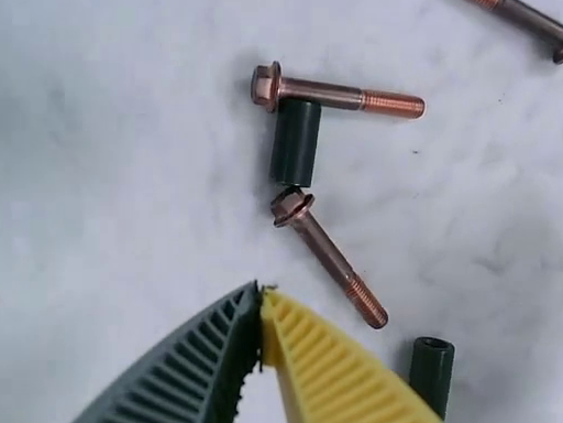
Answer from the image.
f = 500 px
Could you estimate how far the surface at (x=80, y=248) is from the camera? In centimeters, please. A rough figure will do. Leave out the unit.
21
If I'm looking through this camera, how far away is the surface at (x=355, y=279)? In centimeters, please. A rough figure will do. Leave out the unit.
22
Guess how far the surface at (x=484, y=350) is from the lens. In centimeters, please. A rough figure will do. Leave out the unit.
23
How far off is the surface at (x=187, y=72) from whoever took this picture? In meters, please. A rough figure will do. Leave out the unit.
0.21
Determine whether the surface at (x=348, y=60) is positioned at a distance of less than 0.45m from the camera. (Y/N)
Y
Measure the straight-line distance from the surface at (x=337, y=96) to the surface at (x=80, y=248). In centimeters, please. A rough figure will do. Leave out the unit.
12
